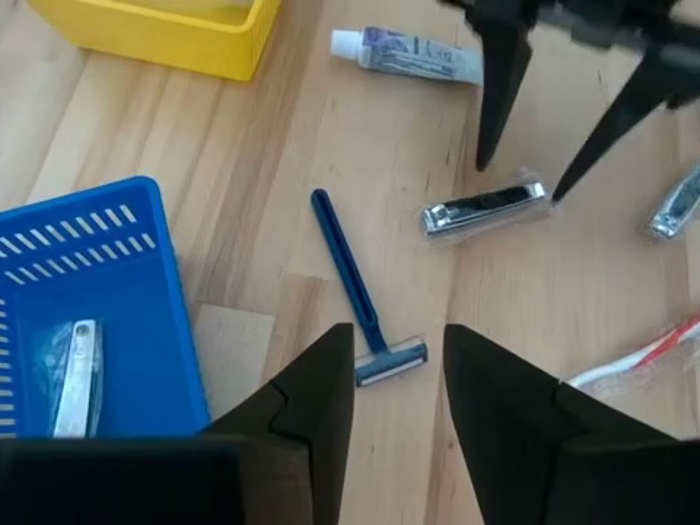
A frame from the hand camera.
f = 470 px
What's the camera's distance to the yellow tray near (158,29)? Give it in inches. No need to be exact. 11
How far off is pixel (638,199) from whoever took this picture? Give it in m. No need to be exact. 0.29
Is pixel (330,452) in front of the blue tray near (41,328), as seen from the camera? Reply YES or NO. YES
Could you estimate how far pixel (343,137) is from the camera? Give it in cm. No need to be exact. 30
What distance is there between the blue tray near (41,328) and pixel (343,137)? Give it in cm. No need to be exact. 20
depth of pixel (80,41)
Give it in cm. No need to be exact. 31
